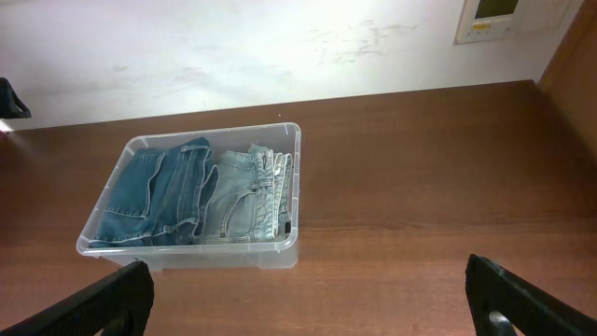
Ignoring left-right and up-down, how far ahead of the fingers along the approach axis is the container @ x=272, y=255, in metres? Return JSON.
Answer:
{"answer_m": 0.325}
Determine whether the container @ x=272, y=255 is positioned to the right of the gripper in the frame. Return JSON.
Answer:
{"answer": false}
